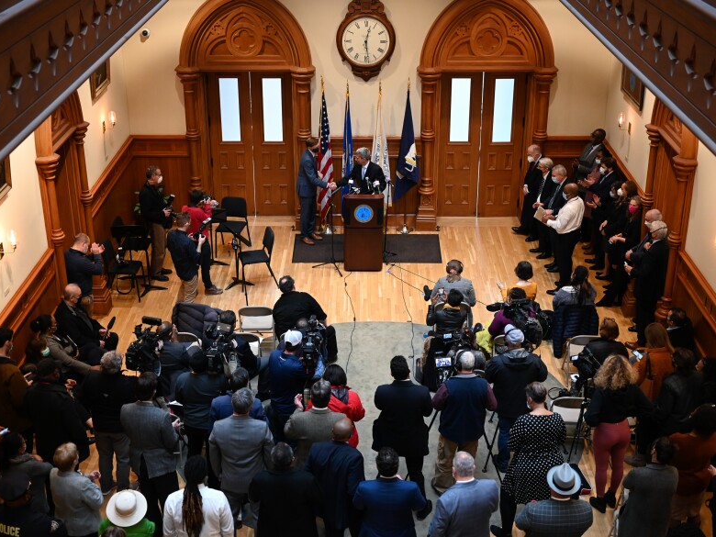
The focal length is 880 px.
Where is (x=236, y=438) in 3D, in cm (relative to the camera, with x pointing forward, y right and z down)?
(659, -91, 127)

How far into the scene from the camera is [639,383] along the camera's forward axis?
26.5 ft

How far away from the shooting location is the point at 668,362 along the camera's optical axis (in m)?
8.02

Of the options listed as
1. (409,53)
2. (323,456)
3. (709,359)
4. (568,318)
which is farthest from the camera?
(409,53)

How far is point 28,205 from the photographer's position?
9438mm

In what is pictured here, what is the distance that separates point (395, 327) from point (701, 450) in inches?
187

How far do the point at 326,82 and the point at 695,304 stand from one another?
264 inches

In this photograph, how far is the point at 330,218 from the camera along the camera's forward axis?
14319mm

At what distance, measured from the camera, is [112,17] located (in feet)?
23.8

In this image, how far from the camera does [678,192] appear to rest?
995 centimetres

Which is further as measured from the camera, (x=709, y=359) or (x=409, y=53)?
(x=409, y=53)

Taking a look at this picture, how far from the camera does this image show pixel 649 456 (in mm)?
7865

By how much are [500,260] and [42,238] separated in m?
6.37

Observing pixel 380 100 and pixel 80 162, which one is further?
pixel 380 100

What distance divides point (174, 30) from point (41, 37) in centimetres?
816

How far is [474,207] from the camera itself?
14535 mm

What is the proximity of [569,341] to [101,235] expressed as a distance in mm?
6433

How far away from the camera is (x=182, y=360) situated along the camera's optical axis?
7989 mm

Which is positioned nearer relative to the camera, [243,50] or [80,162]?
[80,162]

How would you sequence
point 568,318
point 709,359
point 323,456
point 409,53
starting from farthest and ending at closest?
point 409,53
point 568,318
point 709,359
point 323,456

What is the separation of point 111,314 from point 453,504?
6.83m

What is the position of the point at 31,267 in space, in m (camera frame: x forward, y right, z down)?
(9.44, -3.50, -0.01)

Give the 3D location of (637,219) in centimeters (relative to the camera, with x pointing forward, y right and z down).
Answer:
(1083, 343, -60)
